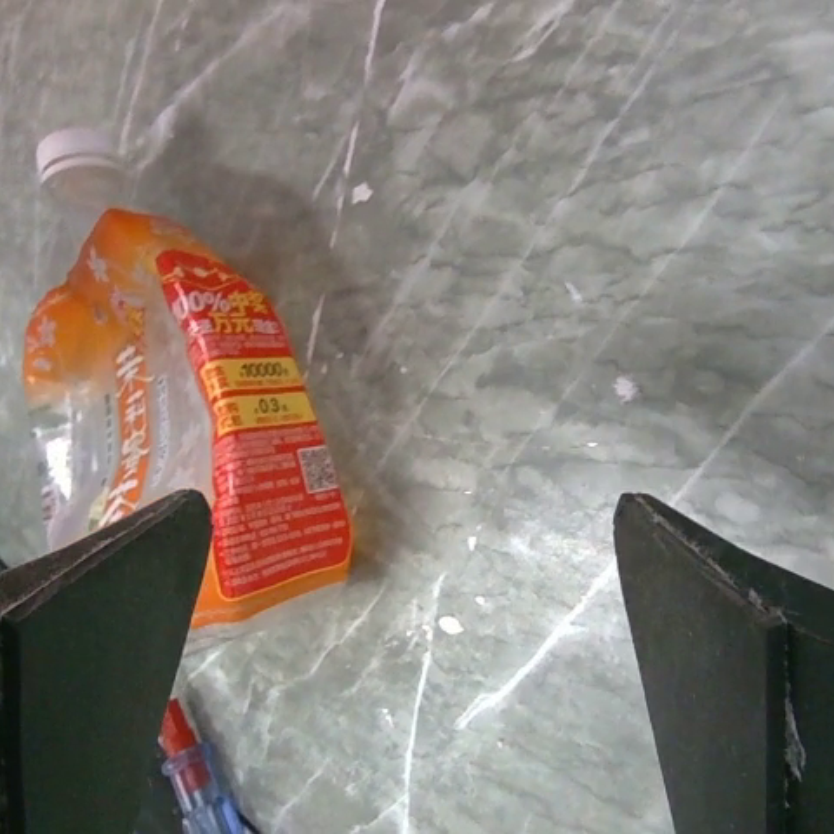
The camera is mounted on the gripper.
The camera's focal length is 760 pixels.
1. How deep is the white cap relative to the fingertips, in the gripper's pointing direction?
about 17.2 cm
2. how far is the white cap off the gripper centerline, left or right?
left by 13.0 cm
